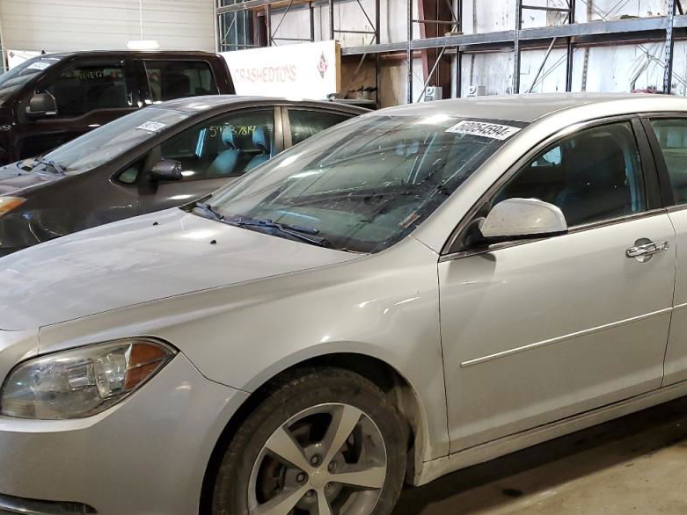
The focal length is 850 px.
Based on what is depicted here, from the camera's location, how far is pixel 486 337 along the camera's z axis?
2.62 meters

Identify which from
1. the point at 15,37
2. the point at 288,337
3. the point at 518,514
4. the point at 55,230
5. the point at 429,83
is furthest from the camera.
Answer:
the point at 15,37

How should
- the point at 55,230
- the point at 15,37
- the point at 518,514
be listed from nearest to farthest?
1. the point at 518,514
2. the point at 55,230
3. the point at 15,37

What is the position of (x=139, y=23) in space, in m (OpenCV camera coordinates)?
(-4.44, -5.11, 19.51)

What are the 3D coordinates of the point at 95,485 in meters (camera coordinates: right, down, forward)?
(-0.62, 0.58, 2.16)

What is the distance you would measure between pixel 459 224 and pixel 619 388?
91cm

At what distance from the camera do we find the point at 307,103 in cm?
585

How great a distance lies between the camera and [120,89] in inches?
309

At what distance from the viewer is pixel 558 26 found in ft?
35.4

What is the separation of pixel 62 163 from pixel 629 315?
3.84 m

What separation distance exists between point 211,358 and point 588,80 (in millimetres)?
10663

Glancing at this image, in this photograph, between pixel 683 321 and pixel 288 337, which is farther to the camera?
pixel 683 321

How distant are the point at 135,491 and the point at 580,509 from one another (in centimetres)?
152

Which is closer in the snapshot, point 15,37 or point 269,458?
point 269,458

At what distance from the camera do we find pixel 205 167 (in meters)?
5.44

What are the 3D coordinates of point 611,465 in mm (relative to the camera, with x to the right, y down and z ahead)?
(1030, 797, 3154)

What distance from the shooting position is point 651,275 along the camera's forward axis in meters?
2.95

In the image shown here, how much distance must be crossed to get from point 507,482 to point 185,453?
137 cm

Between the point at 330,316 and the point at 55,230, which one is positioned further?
the point at 55,230

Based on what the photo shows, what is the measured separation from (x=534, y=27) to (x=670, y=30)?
2600mm

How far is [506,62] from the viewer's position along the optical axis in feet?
43.5

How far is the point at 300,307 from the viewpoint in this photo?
2.36 metres

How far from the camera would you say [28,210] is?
4963mm
